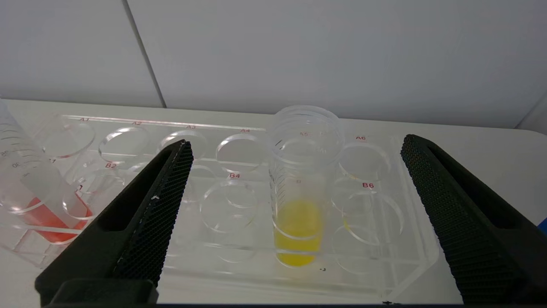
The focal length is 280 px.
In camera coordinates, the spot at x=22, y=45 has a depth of 27.5 centimetres.
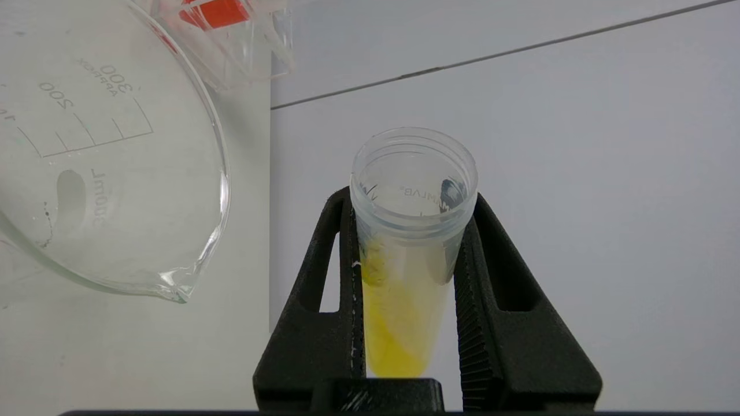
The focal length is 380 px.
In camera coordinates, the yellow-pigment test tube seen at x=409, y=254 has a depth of 10.0 centimetres.
